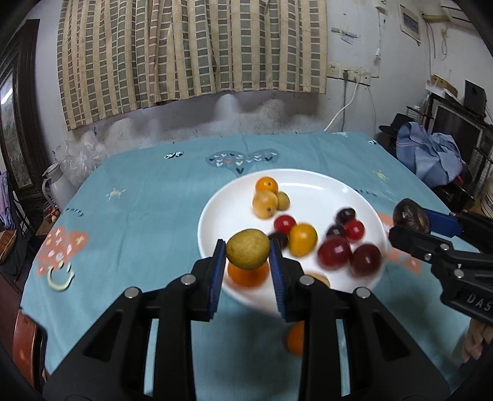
**After a quarter turn to the right, which edge would the teal patterned cloth @ (134, 215) be closer to, the top or bottom?
A. bottom
B. top**
B

**A gripper starting at the camera moves straight at a fixed speed. Which of the yellow fruit @ (264, 202) or the yellow-green fruit @ (247, 250) takes more time to reach?
A. the yellow fruit
B. the yellow-green fruit**
A

**Suppose a cable pulls the yellow-green fruit @ (247, 250) and the yellow fruit @ (264, 202) toward the lens at the same speed. Does the yellow fruit @ (264, 202) arrive first?
A. yes
B. no**
B

